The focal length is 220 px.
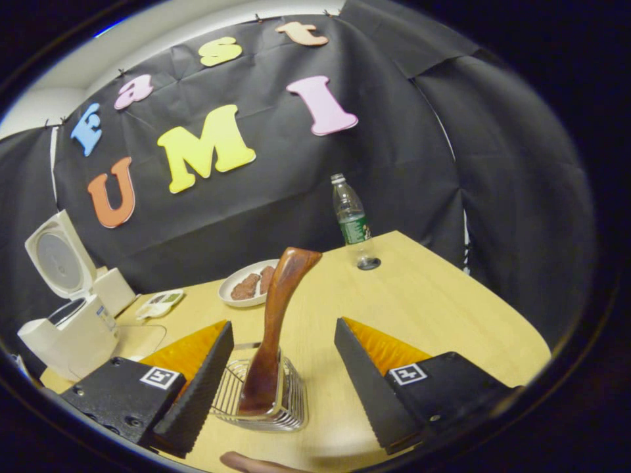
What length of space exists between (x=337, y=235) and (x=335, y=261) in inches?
7.07

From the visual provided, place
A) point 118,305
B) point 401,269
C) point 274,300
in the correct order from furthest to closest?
1. point 118,305
2. point 401,269
3. point 274,300

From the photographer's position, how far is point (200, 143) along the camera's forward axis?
1.985ft

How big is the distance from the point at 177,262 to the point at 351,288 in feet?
2.183

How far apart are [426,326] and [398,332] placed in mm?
40

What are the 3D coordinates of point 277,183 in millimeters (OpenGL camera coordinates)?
(-116, 191, -642)

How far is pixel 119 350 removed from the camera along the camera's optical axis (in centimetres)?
24.7

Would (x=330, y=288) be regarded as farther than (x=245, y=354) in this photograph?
Yes

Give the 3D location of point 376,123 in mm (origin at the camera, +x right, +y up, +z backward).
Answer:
(230, 435, -610)

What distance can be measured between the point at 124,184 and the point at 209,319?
0.738 meters

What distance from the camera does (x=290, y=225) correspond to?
678 mm

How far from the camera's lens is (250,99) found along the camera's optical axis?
58.0 centimetres

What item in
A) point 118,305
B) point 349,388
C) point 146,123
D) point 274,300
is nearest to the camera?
point 274,300

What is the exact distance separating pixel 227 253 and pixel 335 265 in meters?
0.393

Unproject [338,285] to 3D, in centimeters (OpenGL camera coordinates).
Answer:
(4.8, -11.1, -41.6)

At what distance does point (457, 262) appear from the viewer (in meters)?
0.771

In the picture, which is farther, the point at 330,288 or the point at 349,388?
the point at 330,288

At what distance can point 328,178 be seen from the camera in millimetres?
653

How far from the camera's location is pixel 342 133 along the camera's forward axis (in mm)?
615

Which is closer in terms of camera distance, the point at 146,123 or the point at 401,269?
the point at 401,269

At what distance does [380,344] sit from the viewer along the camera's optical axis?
0.346 feet

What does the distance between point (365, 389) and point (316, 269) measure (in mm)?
442

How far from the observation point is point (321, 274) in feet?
1.583
